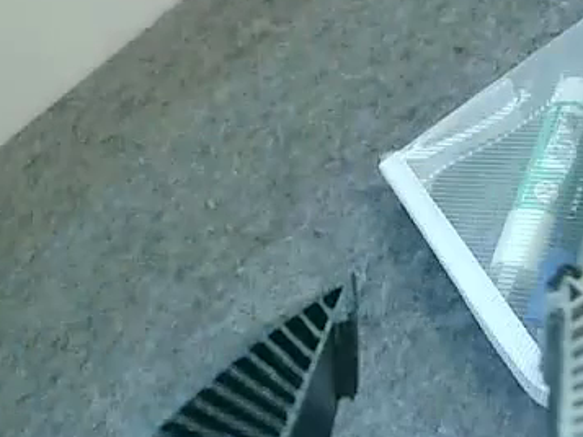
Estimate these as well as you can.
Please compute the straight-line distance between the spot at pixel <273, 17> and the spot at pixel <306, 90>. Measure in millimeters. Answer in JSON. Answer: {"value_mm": 82}
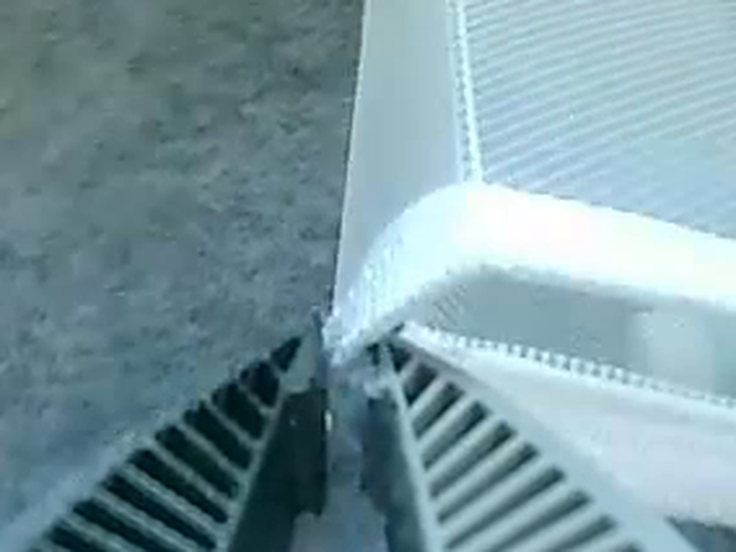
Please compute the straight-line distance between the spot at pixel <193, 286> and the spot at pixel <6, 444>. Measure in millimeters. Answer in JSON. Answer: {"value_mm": 52}
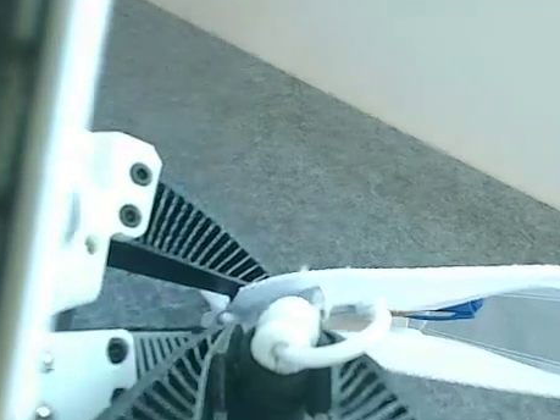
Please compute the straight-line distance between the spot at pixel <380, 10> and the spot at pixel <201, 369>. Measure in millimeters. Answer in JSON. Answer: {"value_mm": 435}
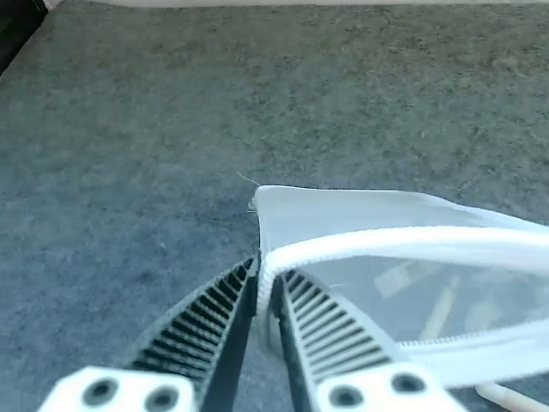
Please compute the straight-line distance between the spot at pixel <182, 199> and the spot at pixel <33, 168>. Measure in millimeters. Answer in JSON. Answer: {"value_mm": 175}
